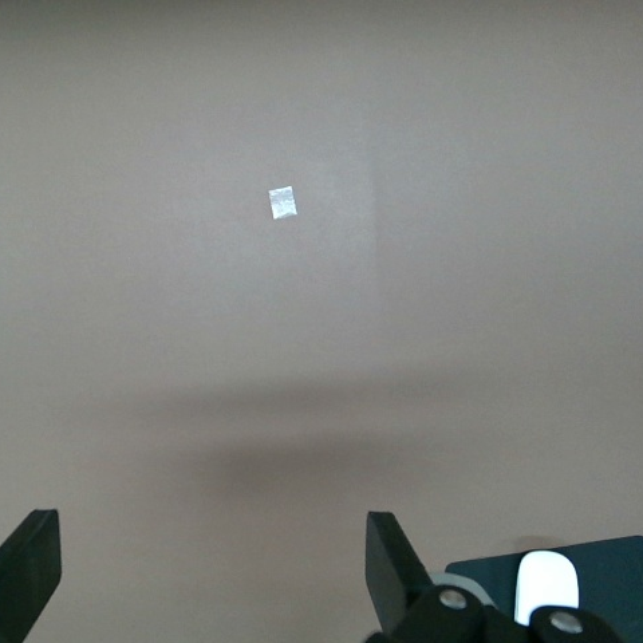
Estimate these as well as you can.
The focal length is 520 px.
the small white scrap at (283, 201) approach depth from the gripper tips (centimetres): 38.3
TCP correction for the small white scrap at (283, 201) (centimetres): right by 4.7 / up by 15.8
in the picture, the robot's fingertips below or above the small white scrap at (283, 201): below
